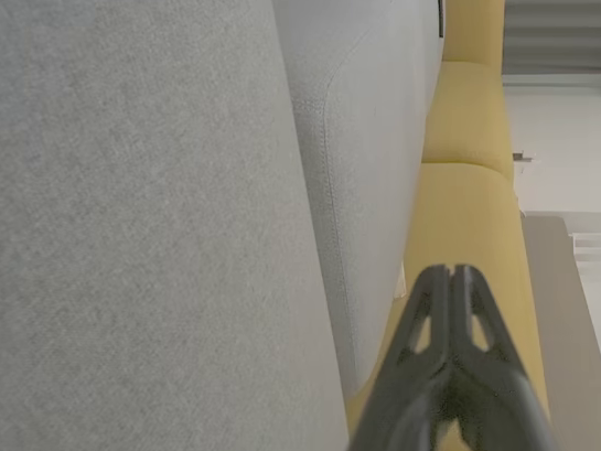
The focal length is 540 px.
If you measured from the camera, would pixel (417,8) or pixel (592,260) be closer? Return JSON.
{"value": "pixel (417,8)"}
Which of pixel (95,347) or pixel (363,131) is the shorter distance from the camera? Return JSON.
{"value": "pixel (95,347)"}
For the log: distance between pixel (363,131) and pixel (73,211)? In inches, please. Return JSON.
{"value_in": 23.2}
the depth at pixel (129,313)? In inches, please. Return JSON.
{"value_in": 8.7}
